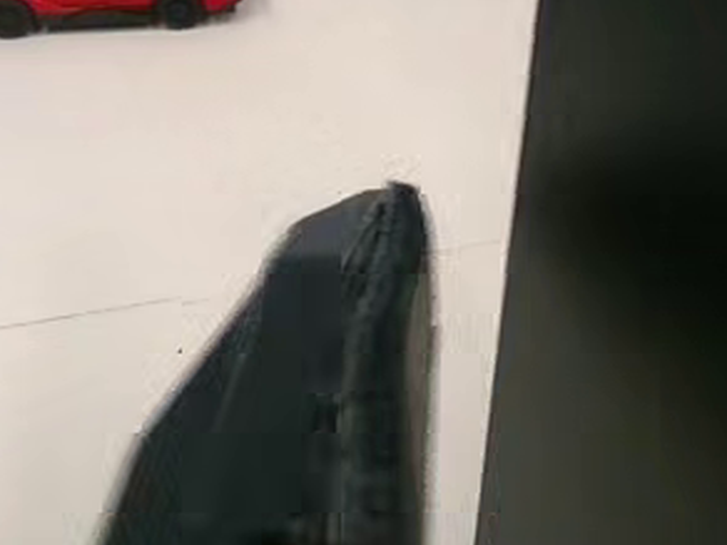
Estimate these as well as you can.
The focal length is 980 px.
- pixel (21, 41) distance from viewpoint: 35.7cm
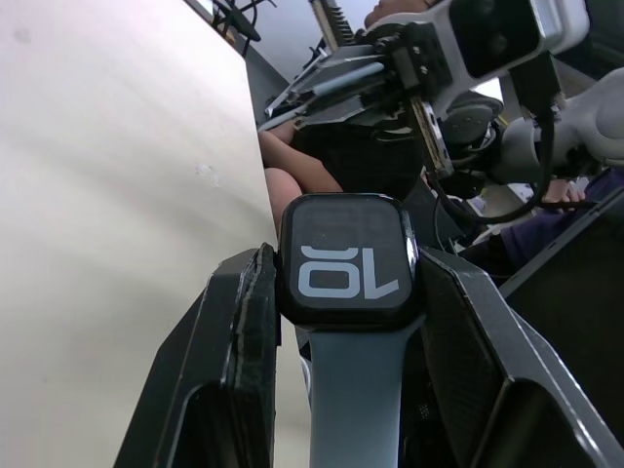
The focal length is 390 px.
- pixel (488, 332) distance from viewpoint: 6.1cm
